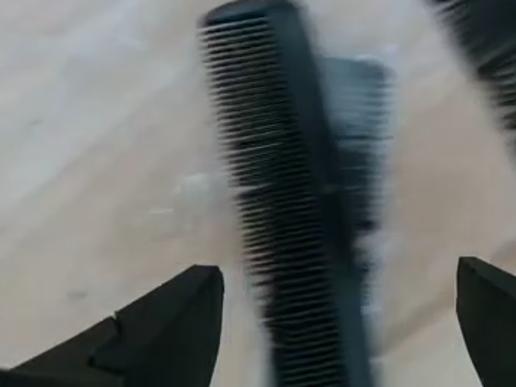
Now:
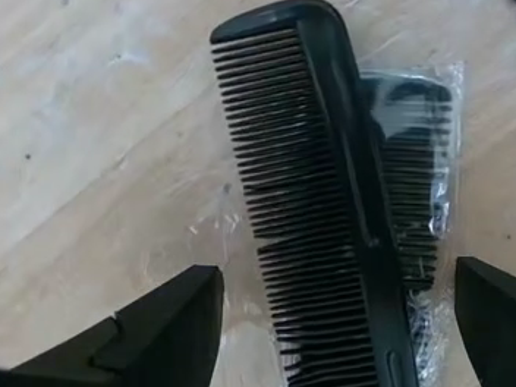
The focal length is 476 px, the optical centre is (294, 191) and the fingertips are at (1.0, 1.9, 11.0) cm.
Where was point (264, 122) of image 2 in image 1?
[241, 92]
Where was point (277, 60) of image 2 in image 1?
[255, 41]
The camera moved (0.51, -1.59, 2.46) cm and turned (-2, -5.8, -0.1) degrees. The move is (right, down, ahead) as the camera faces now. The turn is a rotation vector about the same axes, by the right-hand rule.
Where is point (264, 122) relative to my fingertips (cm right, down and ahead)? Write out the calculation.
In image 1: (241, 92)
Lens distortion: small
With the camera's turn undone = (241, 92) rotated by (2, 5.8, 0.1) degrees = (289, 75)
Disparity in y = 75 - 122 = -47 px
Pixels from centre = 75 - 191 = -116 px
Depth = (focal length * move down - pixels from centre * move ahead) / disparity = (476 * (-1.59) - (-116) * 2.46) / (-47) = (-756.84 - (-285.36)) / (-47) = -471.48 / (-47) = 10.0 cm
Right of the camera = (x - centre x) * depth / focal length = (264 - 294) * 10.0 / 476 = -0.6 cm
Down from the camera = (y - centre y) * depth / focal length = (122 - 191) * 10.0 / 476 = -1.4 cm
From the fingertips = (right, down, depth) - fingertips = (-0.6, -1.4, 10.0) - (1.0, 1.9, 11.0) = (-1.6, -3.3, -1.0) cm
Between the fingers? no
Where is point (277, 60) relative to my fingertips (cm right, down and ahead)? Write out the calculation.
In image 1: (255, 41)
Lens distortion: small
With the camera's turn undone = (255, 41) rotated by (2, 5.8, 0.1) degrees = (303, 23)
Disparity in y = 23 - 60 = -37 px
Pixels from centre = 23 - 191 = -168 px
Depth = (focal length * move down - pixels from centre * move ahead) / disparity = (476 * (-1.59) - (-168) * 2.46) / (-37) = (-756.84 - (-413.28)) / (-37) = -343.56 / (-37) = 9.3 cm
Right of the camera = (x - centre x) * depth / focal length = (277 - 294) * 9.3 / 476 = -0.3 cm
Down from the camera = (y - centre y) * depth / focal length = (60 - 191) * 9.3 / 476 = -2.6 cm
From the fingertips = (right, down, depth) - fingertips = (-0.3, -2.6, 9.3) - (1.0, 1.9, 11.0) = (-1.3, -4.5, -1.7) cm
Between the fingers? no
